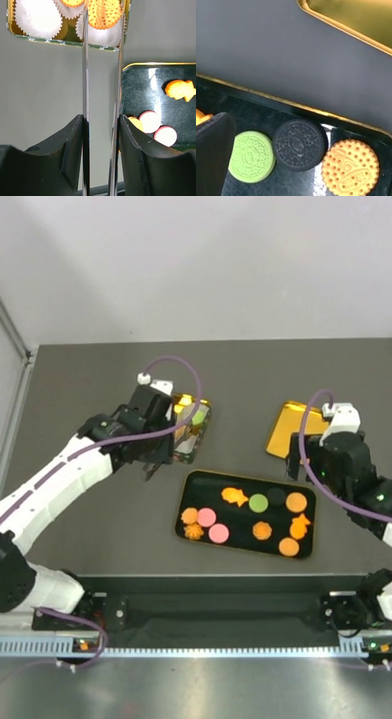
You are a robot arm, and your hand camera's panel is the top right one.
Question: What distance separates the round orange cookie at x=350, y=168 from the camera? A rough figure will do. Don't use digits.
Answer: Twenty-eight centimetres.

Question: In the real world, how wide is the dark disc at x=299, y=142? A rough figure will do. Don't use digits.
Answer: Four centimetres.

